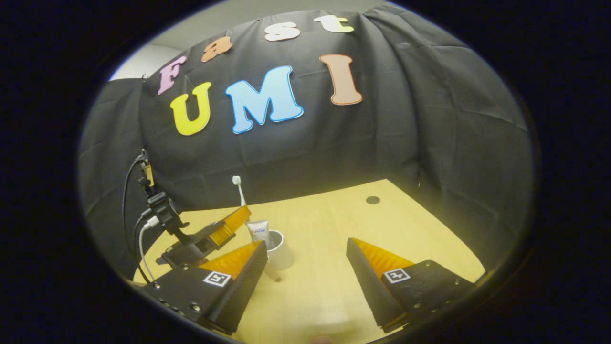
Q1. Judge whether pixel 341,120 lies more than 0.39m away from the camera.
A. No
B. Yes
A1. B

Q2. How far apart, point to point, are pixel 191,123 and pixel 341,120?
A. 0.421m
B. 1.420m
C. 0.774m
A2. C

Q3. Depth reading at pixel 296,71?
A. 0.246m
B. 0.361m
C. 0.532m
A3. C

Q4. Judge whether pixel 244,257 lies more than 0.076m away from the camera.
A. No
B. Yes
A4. B

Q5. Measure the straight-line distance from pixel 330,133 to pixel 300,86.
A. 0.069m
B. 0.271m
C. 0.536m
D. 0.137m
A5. B

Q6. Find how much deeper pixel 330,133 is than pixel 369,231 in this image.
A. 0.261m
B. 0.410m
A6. A

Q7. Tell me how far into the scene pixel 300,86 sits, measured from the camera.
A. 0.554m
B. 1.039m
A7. A

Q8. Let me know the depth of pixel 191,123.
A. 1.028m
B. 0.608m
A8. B

